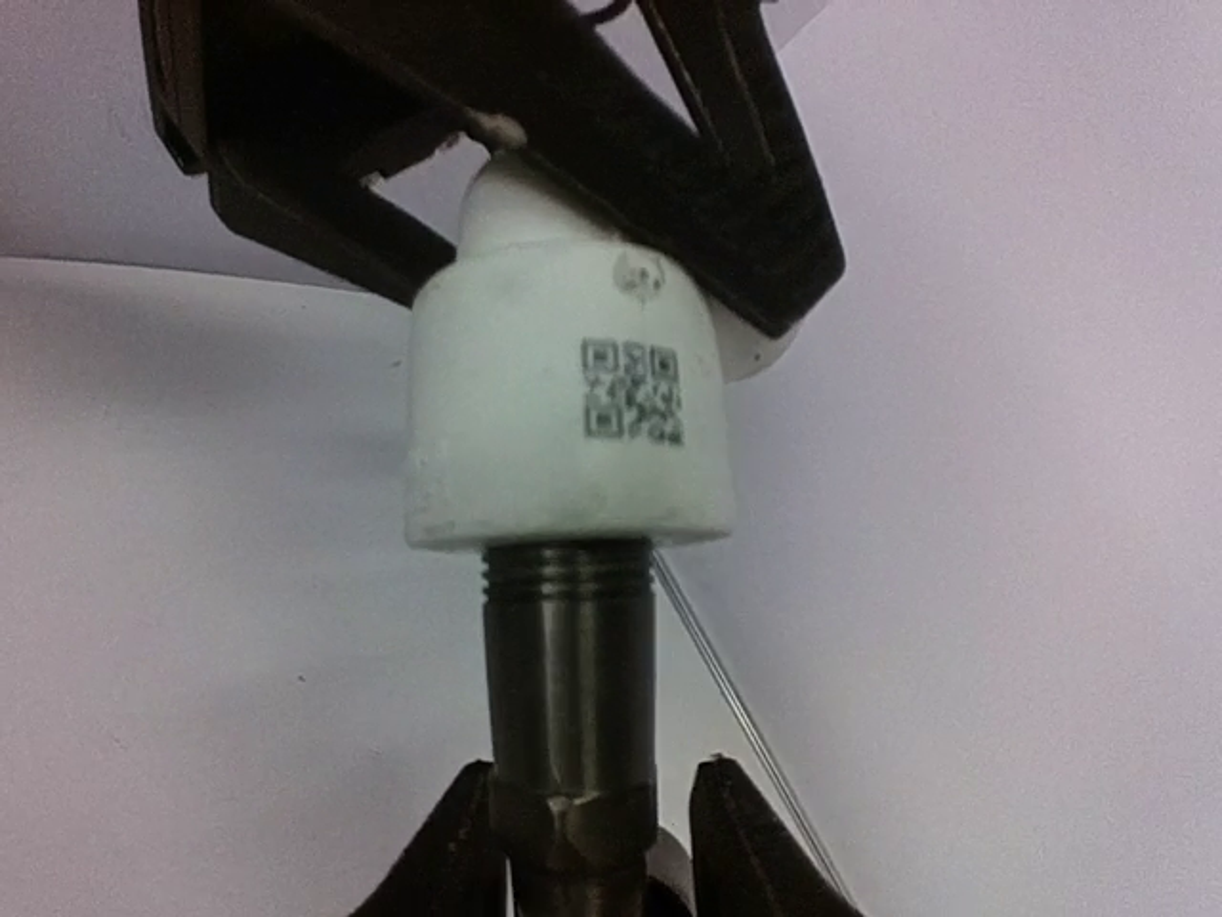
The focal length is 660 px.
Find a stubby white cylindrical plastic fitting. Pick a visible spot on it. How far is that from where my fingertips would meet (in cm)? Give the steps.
Where the fingertips would meet: at (611, 789), depth ≈ 9.4 cm
Stubby white cylindrical plastic fitting: at (566, 373), depth ≈ 6.2 cm
Forward = object depth − fingertip depth = 6.2 − 9.4 = -3.2 cm
Right of the fingertips ≈ -0.5 cm
Down from the fingertips ≈ -5.9 cm
Total distance = √(forward² + right² + down²) = √((-3.2)² + (-0.5)² + (-5.9)²) = 6.7 cm
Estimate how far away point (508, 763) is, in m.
0.067
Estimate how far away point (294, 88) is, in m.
0.087
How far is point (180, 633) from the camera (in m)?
0.309
